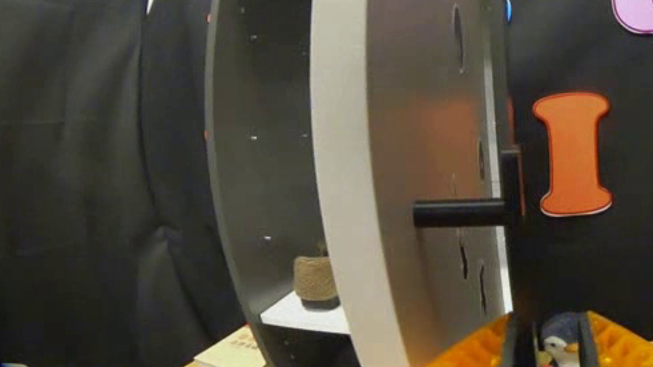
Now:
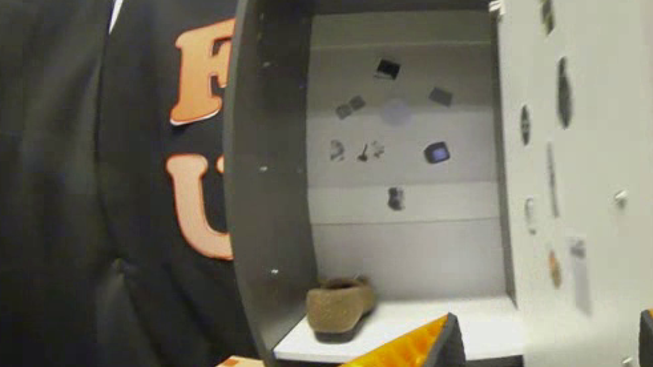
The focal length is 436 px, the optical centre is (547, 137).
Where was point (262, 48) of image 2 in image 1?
[247, 22]
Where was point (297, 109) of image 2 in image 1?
[303, 77]
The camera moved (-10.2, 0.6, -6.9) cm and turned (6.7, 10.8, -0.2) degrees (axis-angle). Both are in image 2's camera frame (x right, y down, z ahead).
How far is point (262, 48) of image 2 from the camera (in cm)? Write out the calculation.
Match in image 1: (247, 22)
Lens distortion: too large to triangulate
Estimated depth ≈ 44.3 cm
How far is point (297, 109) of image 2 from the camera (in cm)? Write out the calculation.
Match in image 1: (303, 77)
Lens distortion: too large to triangulate
Estimated depth ≈ 60.1 cm
